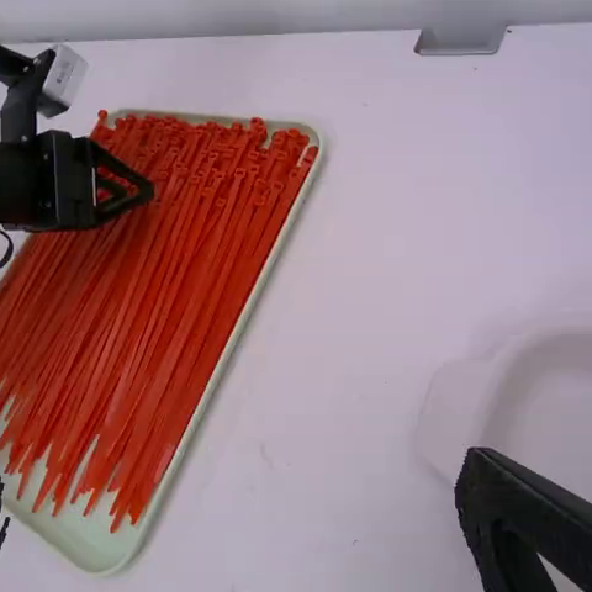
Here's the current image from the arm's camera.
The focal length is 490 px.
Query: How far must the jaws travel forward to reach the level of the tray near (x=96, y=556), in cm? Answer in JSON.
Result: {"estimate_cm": 14.5}
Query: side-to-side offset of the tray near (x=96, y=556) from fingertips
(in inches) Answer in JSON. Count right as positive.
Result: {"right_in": -3.5}
